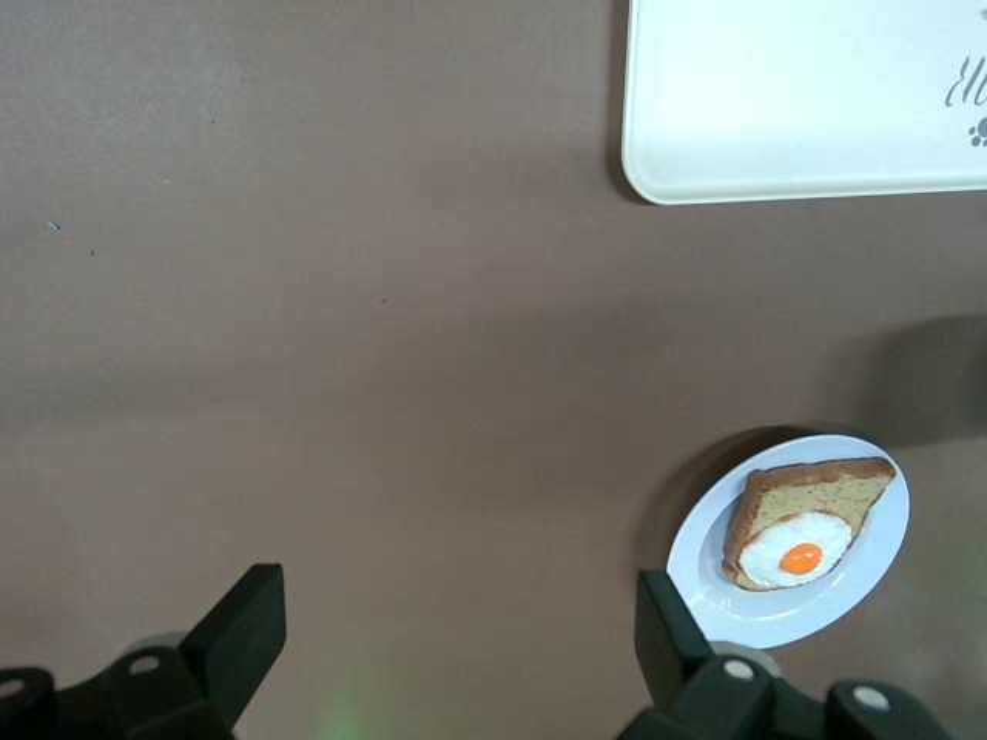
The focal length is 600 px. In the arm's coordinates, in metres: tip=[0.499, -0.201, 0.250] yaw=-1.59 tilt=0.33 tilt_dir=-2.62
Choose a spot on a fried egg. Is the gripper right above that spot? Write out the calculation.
Fried egg: at (799, 548)
Going straight down, the gripper lands at: (414, 333)
Gap right in the picture: about 0.294 m
Gap up in the picture: about -0.191 m
Picture right, in the arm's axes = (cos(yaw), sin(yaw)) = (cos(-1.59), sin(-1.59)) = (-0.019, -1.000)
Picture up, in the arm's axes = (-sin(yaw), cos(yaw)) = (1.000, -0.019)
Move = gap right * picture right + gap up * picture up = 0.294 * (-0.019, -1.000) + (-0.191) * (1.000, -0.019) = (-0.197, -0.290) m
Goal = tip + move = (0.499, -0.201) + (-0.197, -0.290) = (0.302, -0.491) m
Length of the move = sqrt((-0.197)^2 + (-0.290)^2) = 0.351 m
Lined up (within 0.02 m)? 0.351 >= 0.02, so no
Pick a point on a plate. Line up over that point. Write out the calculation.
Plate: at (728, 612)
Going straight down, the gripper lands at: (414, 333)
Gap right in the picture: about 0.253 m
Gap up in the picture: about -0.269 m
Picture right, in the arm's axes = (cos(yaw), sin(yaw)) = (cos(-1.59), sin(-1.59)) = (-0.019, -1.000)
Picture up, in the arm's axes = (-sin(yaw), cos(yaw)) = (1.000, -0.019)
Move = gap right * picture right + gap up * picture up = 0.253 * (-0.019, -1.000) + (-0.269) * (1.000, -0.019) = (-0.274, -0.248) m
Goal = tip + move = (0.499, -0.201) + (-0.274, -0.248) = (0.225, -0.449) m
Length of the move = sqrt((-0.274)^2 + (-0.248)^2) = 0.370 m
Lined up before moving (within 0.02 m)? 0.370 >= 0.02, so no
